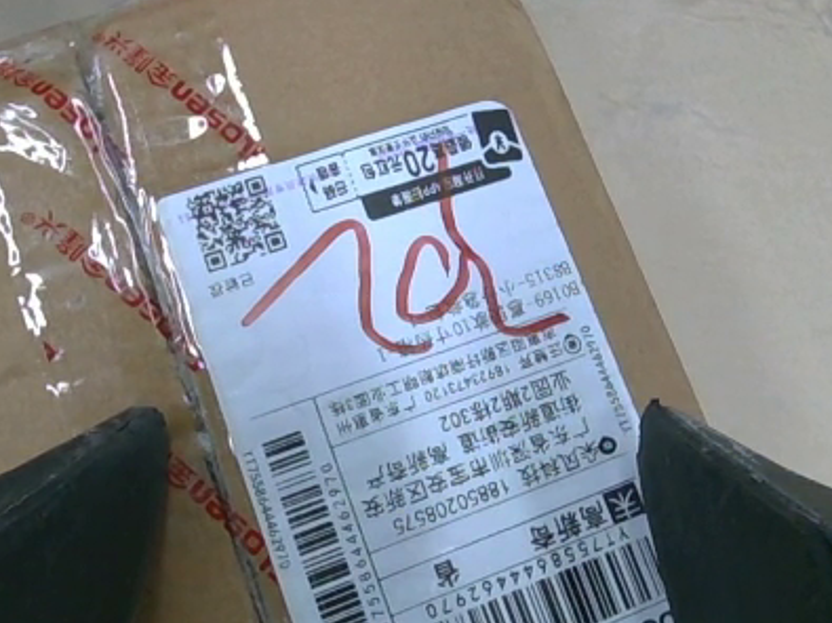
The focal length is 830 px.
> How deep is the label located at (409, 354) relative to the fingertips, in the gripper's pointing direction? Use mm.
16
